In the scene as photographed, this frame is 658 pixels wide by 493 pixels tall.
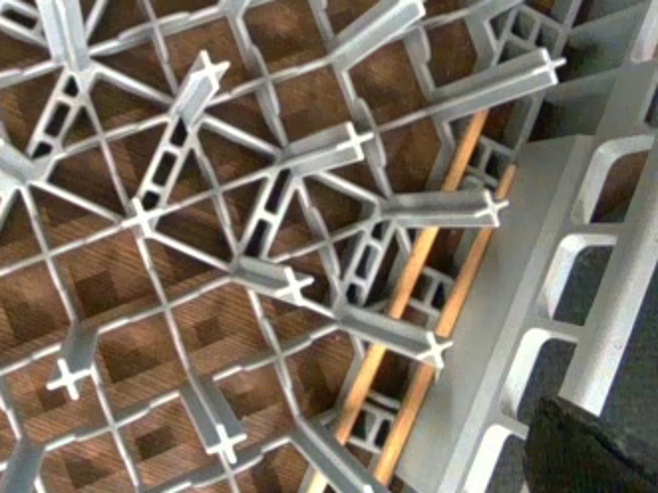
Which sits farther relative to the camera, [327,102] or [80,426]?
[327,102]

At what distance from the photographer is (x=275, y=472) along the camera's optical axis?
0.304 metres

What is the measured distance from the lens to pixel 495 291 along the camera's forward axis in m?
0.292

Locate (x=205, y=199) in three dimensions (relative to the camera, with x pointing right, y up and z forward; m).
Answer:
(-0.055, 0.021, 0.281)

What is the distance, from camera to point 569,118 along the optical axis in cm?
30.9

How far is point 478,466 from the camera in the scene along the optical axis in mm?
265

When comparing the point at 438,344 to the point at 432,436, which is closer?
the point at 438,344

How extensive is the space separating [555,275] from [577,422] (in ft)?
0.617

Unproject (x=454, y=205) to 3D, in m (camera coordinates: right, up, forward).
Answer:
(0.044, 0.015, 0.246)

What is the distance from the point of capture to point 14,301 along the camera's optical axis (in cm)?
26.3

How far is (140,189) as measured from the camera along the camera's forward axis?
26.5 centimetres

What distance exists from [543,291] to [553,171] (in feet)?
0.180

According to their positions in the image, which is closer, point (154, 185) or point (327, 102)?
point (154, 185)

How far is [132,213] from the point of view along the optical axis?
0.269 metres

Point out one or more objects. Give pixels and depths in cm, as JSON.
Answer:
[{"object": "rack", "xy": [54, 165], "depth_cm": 25.8}]

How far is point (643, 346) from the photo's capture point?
0.363m

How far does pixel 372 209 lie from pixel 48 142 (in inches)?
5.78

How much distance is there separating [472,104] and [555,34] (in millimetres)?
79
